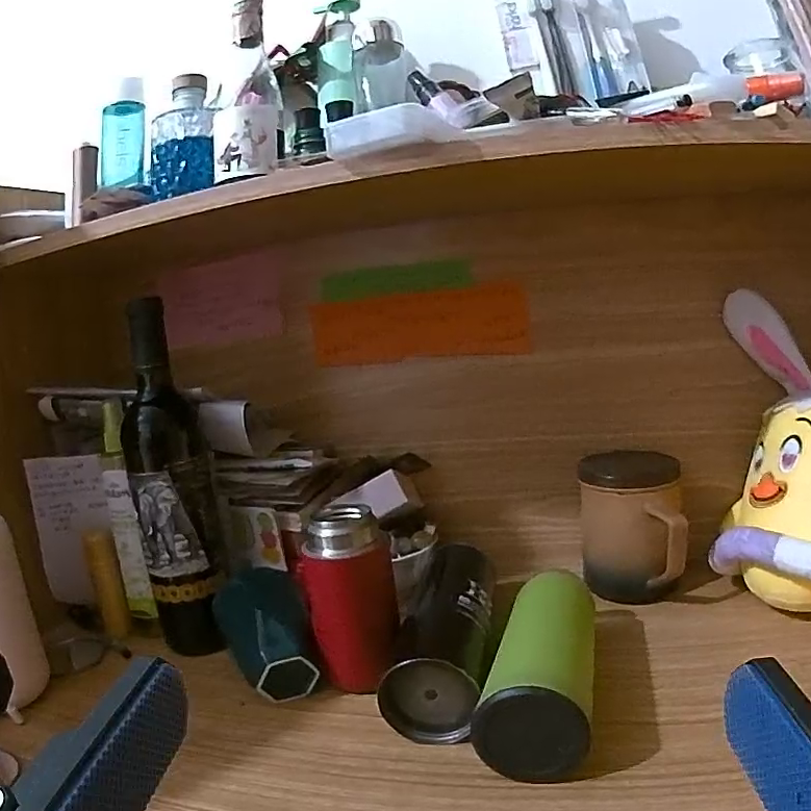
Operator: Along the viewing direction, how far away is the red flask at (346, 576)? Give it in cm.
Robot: 41.2 centimeters
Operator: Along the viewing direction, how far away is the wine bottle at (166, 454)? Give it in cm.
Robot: 46.3 centimeters
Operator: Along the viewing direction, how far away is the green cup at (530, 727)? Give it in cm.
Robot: 32.2 centimeters
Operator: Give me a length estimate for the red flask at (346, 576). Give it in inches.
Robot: 5.2 inches
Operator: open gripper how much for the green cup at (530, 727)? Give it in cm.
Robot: 5.9 centimeters
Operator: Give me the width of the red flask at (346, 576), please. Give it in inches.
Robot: 2.4 inches
